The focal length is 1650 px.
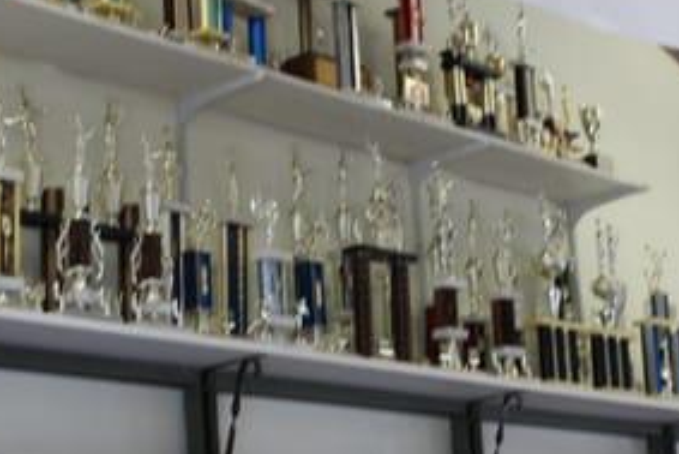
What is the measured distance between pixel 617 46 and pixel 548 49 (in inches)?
16.8

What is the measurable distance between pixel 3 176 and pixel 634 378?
2.31 meters

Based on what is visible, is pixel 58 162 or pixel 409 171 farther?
pixel 409 171

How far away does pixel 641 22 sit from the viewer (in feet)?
6.96

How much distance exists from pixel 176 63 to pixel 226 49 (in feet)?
0.54

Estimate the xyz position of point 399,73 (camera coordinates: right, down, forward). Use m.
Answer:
(0.16, -0.42, 4.47)

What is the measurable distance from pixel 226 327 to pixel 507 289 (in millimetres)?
1133

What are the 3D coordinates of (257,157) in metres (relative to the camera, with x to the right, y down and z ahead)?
(-0.21, -0.18, 4.25)

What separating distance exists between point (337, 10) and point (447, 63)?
0.44 meters

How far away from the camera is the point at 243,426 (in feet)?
13.0

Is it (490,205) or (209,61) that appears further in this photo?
(490,205)

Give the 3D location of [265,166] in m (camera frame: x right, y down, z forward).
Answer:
(-0.19, -0.15, 4.26)

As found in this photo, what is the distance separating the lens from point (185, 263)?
376 cm

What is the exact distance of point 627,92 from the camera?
565cm

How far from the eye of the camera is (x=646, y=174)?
18.5ft

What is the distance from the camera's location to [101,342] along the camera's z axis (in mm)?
3495

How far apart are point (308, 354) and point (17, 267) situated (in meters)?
0.71

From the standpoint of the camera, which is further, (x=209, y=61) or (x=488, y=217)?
(x=488, y=217)

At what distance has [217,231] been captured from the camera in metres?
4.03

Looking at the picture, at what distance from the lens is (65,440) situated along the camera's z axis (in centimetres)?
360

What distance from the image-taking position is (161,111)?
4.04 m
